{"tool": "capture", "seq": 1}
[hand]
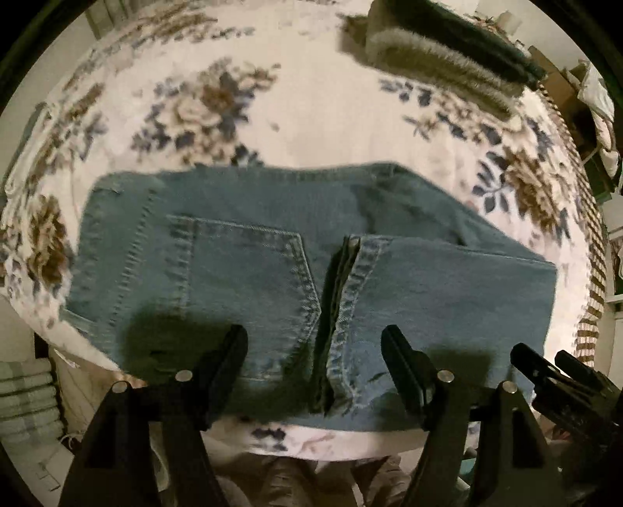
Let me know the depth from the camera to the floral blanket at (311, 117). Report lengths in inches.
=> 8.6 in
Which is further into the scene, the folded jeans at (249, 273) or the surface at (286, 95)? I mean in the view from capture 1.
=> the surface at (286, 95)
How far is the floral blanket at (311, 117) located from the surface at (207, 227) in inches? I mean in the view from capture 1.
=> 6.1 in
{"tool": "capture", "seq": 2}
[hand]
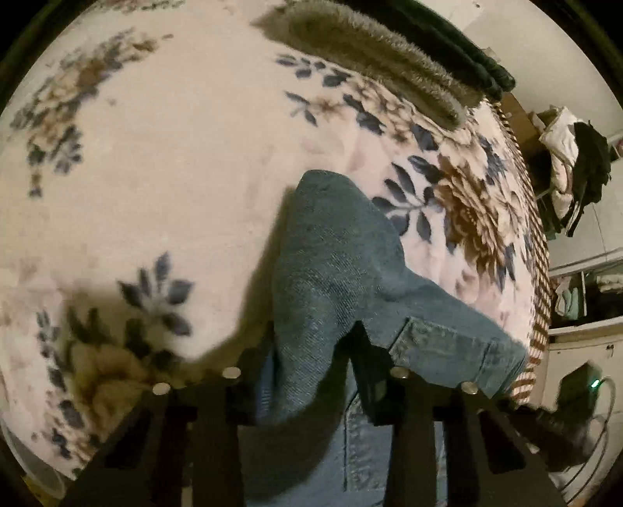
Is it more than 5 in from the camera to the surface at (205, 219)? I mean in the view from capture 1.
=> yep
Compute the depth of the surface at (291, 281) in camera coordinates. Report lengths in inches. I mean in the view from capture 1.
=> 7.4 in
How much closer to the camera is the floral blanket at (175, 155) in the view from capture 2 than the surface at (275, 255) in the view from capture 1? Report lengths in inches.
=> 2.4 in
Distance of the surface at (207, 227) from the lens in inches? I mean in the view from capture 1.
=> 7.3 in
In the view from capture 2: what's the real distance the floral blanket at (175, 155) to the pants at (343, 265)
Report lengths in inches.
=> 5.1 in
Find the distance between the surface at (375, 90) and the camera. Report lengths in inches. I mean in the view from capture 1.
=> 9.2 in
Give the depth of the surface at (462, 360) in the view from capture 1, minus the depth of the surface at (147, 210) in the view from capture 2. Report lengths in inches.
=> 2.5 in
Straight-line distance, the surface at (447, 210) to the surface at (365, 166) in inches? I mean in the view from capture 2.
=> 4.2 in
